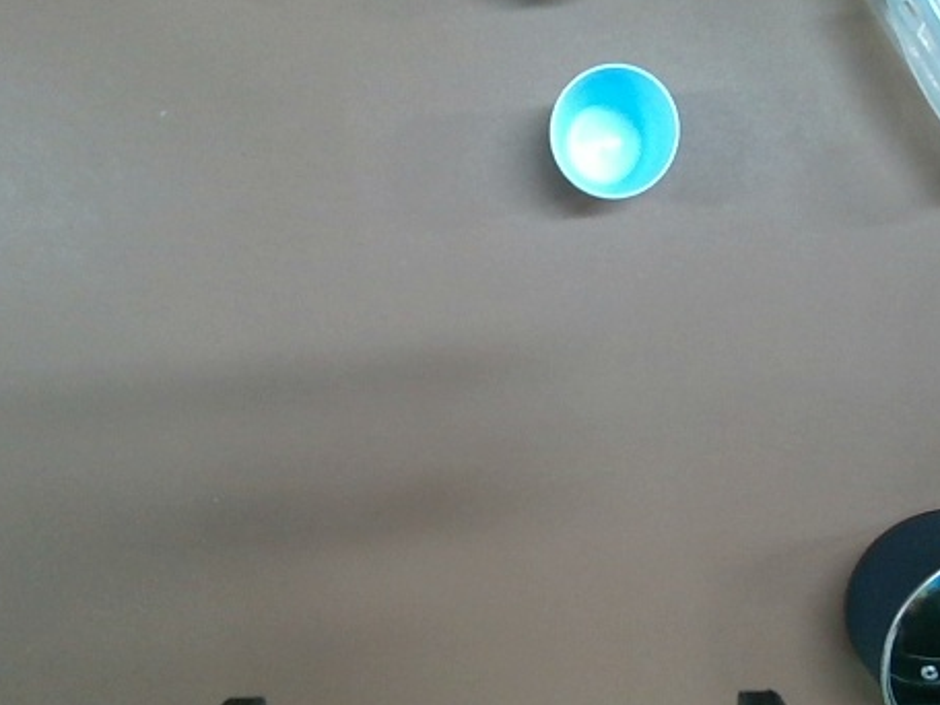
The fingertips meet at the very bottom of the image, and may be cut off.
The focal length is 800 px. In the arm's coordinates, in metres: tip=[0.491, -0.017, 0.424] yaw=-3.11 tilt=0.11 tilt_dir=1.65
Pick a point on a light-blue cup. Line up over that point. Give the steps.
Light-blue cup: pixel (617, 116)
Going straight down, the gripper lands at: (535, 364)
Offset right in the image ≈ 0.057 m
Offset up in the image ≈ 0.168 m
Image right, in the arm's axes = (cos(yaw), sin(yaw)) = (cos(-3.11), sin(-3.11)) = (-1.000, -0.032)
Image up, in the arm's axes = (-sin(yaw), cos(yaw)) = (0.032, -1.000)
Move = offset right × image right + offset up × image up = 0.057 × (-1.000, -0.032) + 0.168 × (0.032, -1.000) = (-0.052, -0.170) m
New position = tip + move = (0.491, -0.017) + (-0.052, -0.170) = (0.439, -0.187) m
Length of the move = √((-0.052)² + (-0.170)²) = 0.178 m
Lined up to begin with (within 0.02 m)? 0.178 ≥ 0.02, so no
